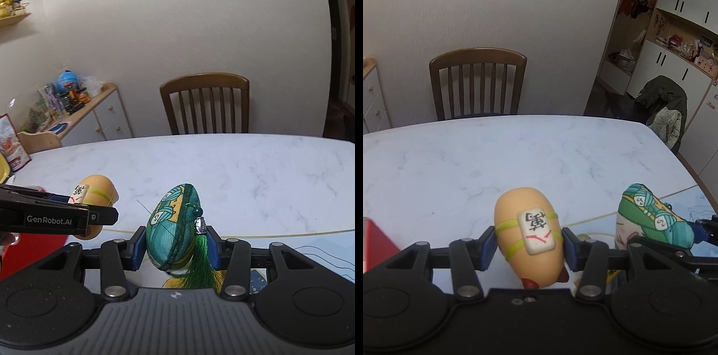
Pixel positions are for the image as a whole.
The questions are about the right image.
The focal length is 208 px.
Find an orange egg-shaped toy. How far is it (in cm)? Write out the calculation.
Location: (527, 230)
Opposite edges: (498, 244), (560, 231)
Apparent span = √((560 − 498)² + (244 − 231)²) = 63 px
True span ≈ 4.3 cm
Depth = focal length × true span / apparent span = 208 × 4.3 / 63 = 14.2 cm
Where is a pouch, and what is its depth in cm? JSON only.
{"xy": [646, 218], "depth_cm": 15.2}
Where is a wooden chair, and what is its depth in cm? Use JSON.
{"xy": [479, 82], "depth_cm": 91.7}
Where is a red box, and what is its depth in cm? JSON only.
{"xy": [376, 243], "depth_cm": 16.0}
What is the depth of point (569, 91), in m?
1.21
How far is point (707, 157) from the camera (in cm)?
142.0
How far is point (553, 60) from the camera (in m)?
1.01
